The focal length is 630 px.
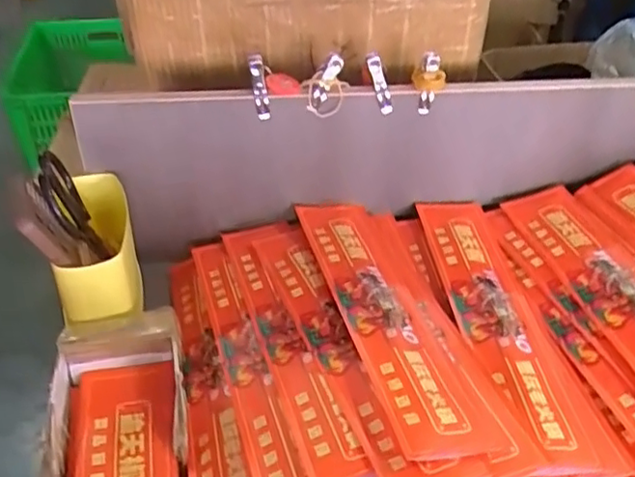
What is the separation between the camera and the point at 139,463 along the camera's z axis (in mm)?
487

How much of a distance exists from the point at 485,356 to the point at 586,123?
0.317 m

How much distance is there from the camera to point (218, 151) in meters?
0.671

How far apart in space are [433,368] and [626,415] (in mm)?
152

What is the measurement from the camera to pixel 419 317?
55.1 centimetres

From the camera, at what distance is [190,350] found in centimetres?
58.7

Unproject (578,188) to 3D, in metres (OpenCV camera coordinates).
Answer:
(0.292, -0.056, 0.699)

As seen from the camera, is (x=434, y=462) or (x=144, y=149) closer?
(x=434, y=462)

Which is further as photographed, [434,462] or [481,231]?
[481,231]

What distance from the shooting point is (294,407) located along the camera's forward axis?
0.480 m

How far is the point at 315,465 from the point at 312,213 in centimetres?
30.9

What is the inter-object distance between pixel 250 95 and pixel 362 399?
0.318 m

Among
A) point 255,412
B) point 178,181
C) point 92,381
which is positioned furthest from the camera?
point 178,181

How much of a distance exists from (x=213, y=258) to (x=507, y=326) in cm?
32.1

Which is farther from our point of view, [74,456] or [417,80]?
[417,80]

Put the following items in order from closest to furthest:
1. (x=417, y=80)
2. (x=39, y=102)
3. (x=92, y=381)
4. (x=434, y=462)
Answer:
(x=434, y=462) → (x=92, y=381) → (x=417, y=80) → (x=39, y=102)

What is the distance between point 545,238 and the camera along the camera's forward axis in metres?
0.647

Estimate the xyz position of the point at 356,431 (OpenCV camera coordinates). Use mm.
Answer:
(28, 139, 451)

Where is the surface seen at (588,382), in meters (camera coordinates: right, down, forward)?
(0.221, 0.118, 0.511)

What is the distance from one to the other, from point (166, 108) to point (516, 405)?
425 millimetres

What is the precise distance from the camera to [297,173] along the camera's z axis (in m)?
0.690

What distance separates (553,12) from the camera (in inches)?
81.60

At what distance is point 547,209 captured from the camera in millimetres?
678
